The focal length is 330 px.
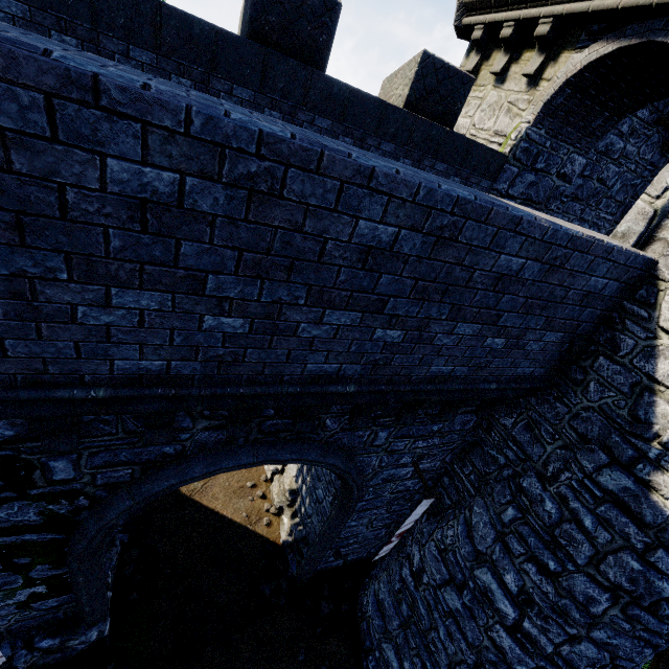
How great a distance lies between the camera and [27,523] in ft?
15.3

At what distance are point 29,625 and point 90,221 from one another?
28.5 feet

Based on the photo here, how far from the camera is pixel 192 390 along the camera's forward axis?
3.47 m

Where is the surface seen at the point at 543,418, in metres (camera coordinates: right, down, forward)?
(3.97, 1.60, 6.37)

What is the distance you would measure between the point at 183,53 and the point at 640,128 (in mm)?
12444

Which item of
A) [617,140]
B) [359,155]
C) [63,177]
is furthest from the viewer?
[617,140]

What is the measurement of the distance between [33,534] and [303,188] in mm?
6211

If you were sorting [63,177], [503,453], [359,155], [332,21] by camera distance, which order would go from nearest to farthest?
1. [63,177]
2. [359,155]
3. [332,21]
4. [503,453]

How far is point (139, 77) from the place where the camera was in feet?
7.05

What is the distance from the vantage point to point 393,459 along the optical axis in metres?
7.19

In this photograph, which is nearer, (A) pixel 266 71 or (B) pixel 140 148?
(B) pixel 140 148

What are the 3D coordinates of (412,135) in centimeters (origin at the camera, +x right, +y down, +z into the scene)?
(146, -373, 626)

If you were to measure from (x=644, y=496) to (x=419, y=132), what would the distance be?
6.93m

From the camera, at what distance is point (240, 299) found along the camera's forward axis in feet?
10.1

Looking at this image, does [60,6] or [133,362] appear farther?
[60,6]

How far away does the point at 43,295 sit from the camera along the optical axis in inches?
98.6

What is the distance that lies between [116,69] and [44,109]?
0.52 metres

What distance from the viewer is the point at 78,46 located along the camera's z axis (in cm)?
423

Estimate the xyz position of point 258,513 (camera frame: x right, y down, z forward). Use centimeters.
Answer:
(-258, 609, 1137)

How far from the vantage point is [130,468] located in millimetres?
4684

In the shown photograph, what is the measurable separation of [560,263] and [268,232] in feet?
12.2

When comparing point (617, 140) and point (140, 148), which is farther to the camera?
point (617, 140)

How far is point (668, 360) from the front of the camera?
4.83 m
